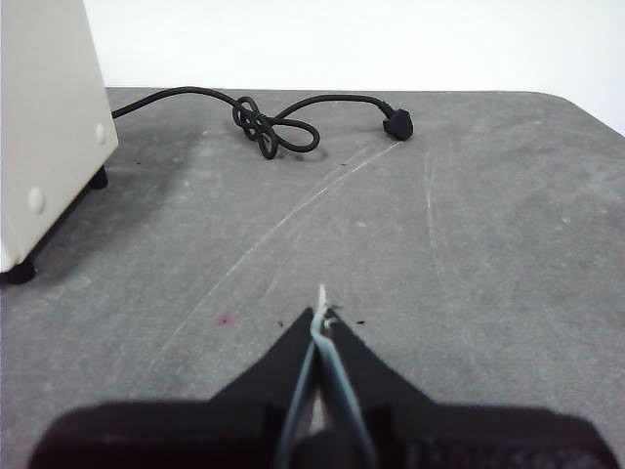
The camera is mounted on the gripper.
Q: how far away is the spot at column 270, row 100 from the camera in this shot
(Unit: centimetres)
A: 66.5 centimetres
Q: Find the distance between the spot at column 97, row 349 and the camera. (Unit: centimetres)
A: 26.5 centimetres
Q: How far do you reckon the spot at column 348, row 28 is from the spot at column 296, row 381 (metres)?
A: 0.666 metres
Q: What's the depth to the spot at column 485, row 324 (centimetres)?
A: 28.6 centimetres
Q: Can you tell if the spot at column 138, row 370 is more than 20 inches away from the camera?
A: nope
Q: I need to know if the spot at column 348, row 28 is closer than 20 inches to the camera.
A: nope
